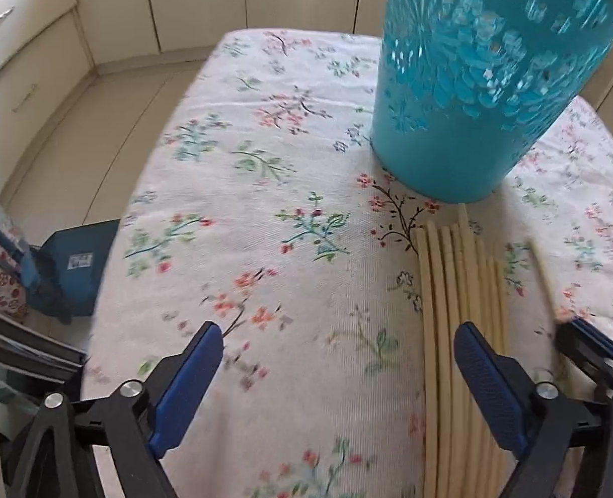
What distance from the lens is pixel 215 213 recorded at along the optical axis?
0.17 meters

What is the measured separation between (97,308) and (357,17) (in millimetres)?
1050

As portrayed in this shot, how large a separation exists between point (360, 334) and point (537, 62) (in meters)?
0.14

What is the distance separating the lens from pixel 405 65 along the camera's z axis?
122mm

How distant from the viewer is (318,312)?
14.4 centimetres

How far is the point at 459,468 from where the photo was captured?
104 millimetres

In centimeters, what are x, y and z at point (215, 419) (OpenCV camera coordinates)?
(-4.1, 7.5, 11.7)

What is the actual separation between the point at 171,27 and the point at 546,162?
1200 millimetres

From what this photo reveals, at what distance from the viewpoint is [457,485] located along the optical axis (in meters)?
0.10

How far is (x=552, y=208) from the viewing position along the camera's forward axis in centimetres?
17.7

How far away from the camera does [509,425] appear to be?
0.197 ft

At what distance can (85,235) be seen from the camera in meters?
0.63

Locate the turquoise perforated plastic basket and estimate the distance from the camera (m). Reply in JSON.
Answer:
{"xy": [483, 64], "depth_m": 0.091}

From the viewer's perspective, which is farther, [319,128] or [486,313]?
[319,128]

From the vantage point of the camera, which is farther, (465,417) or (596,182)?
(596,182)

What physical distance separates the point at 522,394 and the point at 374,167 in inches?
6.17

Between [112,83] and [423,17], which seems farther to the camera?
[112,83]

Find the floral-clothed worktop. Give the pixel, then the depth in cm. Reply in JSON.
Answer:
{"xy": [256, 195], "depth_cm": 17.3}

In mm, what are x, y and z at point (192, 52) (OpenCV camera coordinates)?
(-451, -732, 943)
